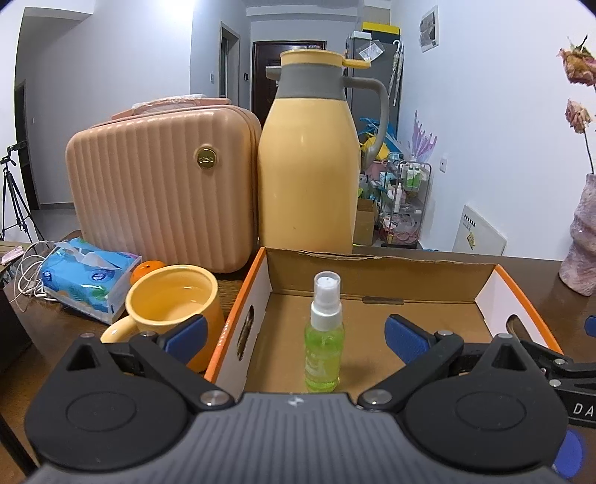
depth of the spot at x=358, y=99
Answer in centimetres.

245.8

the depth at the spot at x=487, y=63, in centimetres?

88.9

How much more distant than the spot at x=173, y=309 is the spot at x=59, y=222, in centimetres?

223.0

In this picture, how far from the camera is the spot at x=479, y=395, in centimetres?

5.1

